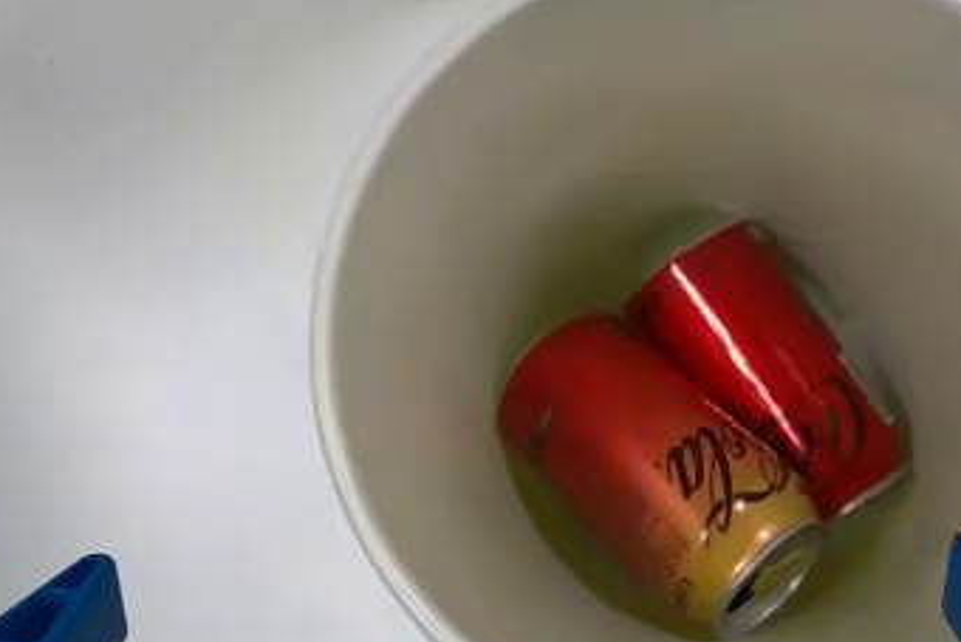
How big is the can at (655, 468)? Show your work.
Real span ≈ 12.5 cm
Endpoints: (534, 347), (788, 601)
Span in pixels = √((788 - 534)² + (601 - 347)²) = 359 px
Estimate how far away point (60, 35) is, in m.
0.594
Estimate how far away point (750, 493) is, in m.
0.354
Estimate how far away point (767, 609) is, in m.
0.359
